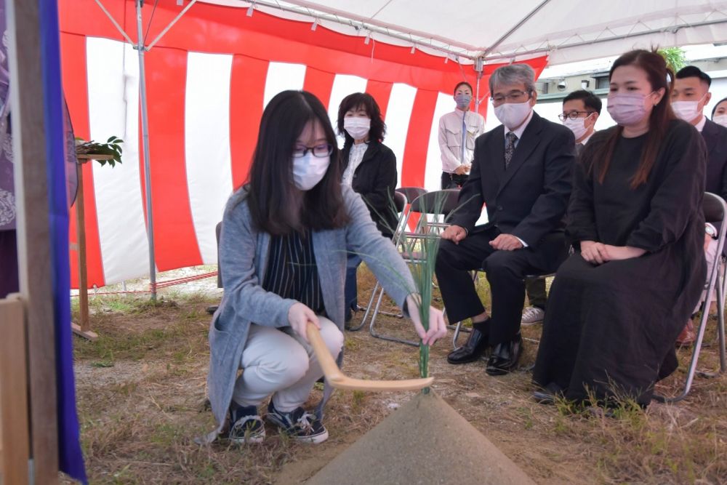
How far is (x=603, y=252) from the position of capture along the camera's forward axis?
8.20 feet

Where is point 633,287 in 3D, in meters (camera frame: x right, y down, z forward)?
(1.11, 0.18, 2.38)

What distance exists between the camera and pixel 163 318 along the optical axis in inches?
163

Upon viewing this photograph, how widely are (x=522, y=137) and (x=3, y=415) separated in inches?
110

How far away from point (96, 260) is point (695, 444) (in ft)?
14.4

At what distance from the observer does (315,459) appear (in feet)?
6.55

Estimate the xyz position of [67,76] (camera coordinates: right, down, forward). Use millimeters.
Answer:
(-2279, -1275, 4480)

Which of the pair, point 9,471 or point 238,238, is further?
point 238,238

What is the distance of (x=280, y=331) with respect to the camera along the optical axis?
78.9 inches

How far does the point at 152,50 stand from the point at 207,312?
229 cm

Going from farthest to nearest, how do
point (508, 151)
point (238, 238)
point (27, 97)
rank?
1. point (508, 151)
2. point (238, 238)
3. point (27, 97)

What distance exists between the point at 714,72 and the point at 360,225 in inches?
635

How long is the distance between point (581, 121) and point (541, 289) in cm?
125

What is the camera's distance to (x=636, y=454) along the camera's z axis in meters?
2.00

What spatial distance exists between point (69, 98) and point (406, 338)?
3.18 metres

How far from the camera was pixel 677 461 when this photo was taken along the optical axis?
1957 millimetres

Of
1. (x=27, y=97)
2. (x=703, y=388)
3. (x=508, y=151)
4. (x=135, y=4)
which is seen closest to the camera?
(x=27, y=97)

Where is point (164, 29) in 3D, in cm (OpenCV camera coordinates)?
(-162, -174, 476)

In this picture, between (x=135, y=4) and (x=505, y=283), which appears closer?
(x=505, y=283)

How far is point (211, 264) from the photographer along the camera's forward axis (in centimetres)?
612

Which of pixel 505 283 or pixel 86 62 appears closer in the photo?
pixel 505 283

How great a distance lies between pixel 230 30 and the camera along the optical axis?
5258mm

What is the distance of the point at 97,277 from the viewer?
480 cm
